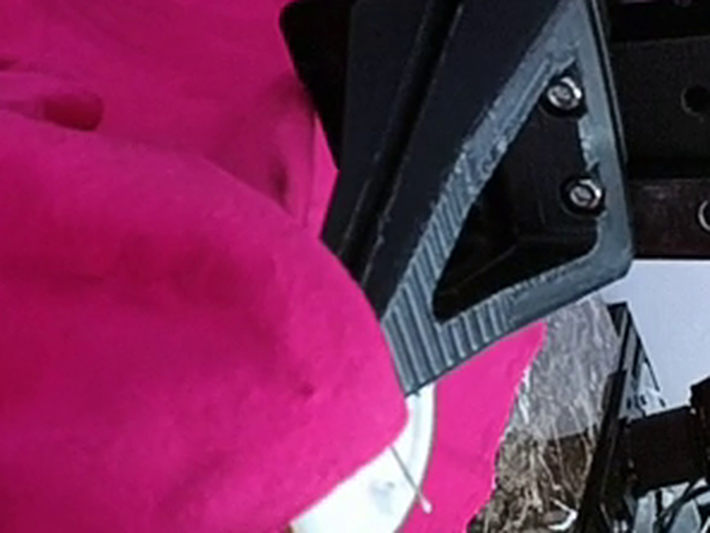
Q: The brooch located at x=362, y=505 and the surface at x=601, y=486: which of them is farther from the lens?
(A) the surface at x=601, y=486 (B) the brooch located at x=362, y=505
A: A
Q: Work out how far the surface at x=374, y=204 is from the camera's viewpoint.
(A) 13 cm (B) 7 cm (C) 4 cm (D) 2 cm
A: A
Q: How far does the surface at x=510, y=495 lie from the point of view of this shot?
(A) 95 cm (B) 45 cm
A: B
Q: At what distance from the camera does the surface at x=450, y=149 appear?
(A) 7 cm (B) 12 cm
A: B
Q: From the camera, how far is the surface at x=213, y=304?
(A) 10 cm (B) 5 cm (C) 22 cm (D) 2 cm
A: A
Q: Tell me the distance from the camera to the surface at x=527, y=216.
(A) 10 cm (B) 24 cm (C) 16 cm
A: C
